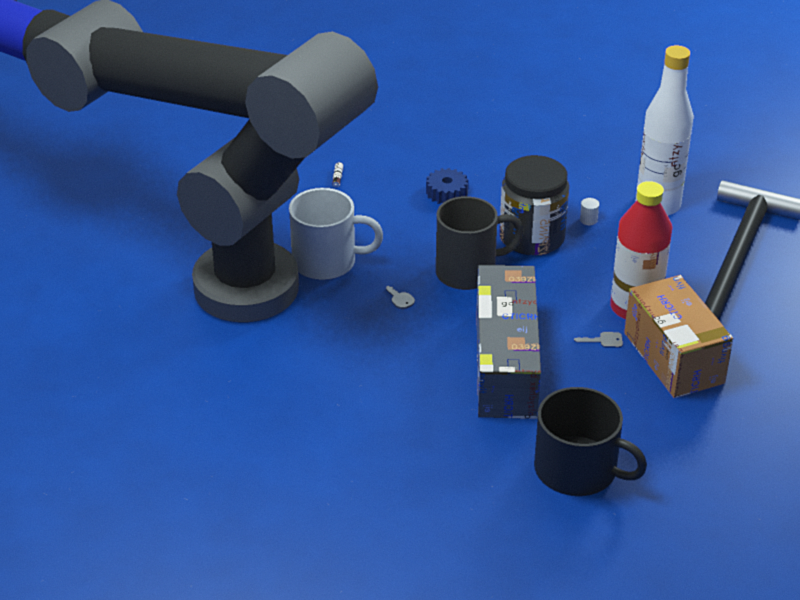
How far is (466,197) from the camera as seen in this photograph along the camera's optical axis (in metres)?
1.996

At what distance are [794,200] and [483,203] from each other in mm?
424

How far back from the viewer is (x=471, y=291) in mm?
1995

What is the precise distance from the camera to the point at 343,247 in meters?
1.994

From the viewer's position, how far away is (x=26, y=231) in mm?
2087

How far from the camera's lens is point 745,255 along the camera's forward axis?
202.1 centimetres

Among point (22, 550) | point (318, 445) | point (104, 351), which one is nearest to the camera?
point (22, 550)

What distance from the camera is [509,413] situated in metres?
1.818

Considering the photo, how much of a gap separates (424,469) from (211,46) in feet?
1.731

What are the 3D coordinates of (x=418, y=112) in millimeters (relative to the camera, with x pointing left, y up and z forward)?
(-26, 268, 2301)

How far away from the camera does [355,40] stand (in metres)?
2.453

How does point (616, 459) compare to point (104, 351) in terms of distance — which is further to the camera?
point (104, 351)

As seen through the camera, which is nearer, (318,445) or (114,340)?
(318,445)

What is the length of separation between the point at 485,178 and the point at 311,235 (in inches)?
12.50

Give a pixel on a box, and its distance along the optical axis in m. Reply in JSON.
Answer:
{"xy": [678, 336], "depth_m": 1.823}

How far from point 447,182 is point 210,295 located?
1.287 ft

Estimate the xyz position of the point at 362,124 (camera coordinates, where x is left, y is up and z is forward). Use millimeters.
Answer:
(53, 248, 2278)

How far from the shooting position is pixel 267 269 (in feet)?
6.383

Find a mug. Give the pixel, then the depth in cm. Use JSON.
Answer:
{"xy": [469, 240], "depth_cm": 194.7}
